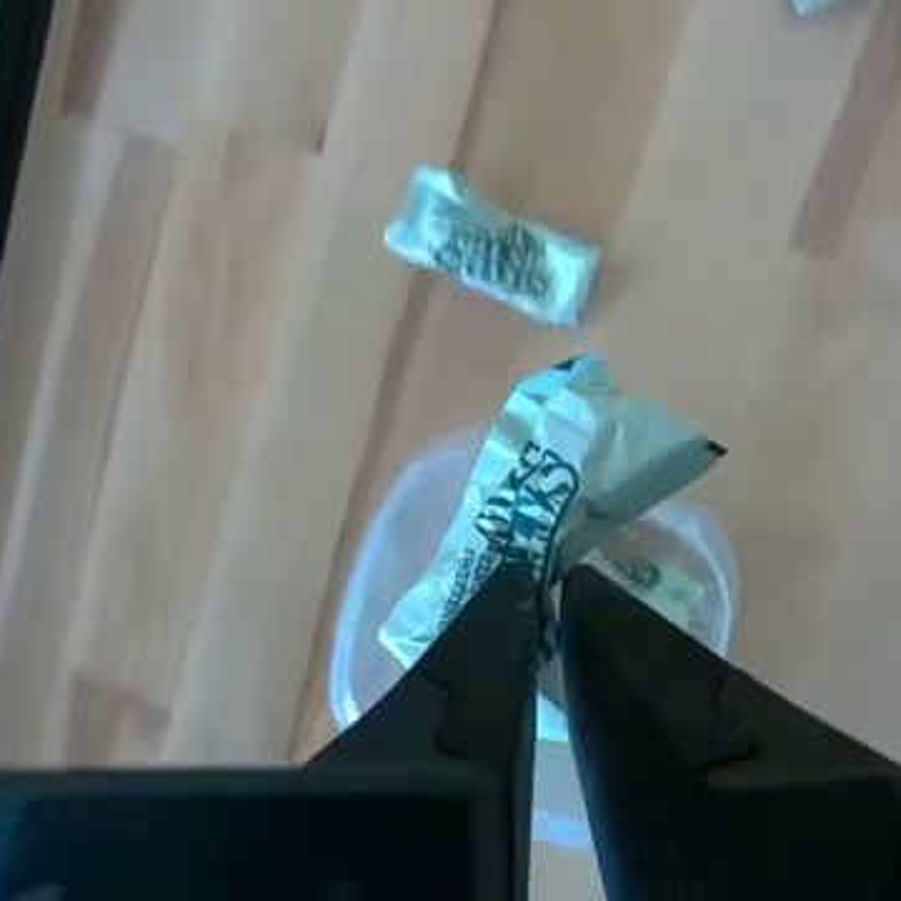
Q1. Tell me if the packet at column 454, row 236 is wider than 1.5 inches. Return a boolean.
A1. False

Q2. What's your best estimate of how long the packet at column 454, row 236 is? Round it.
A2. About 2 inches.

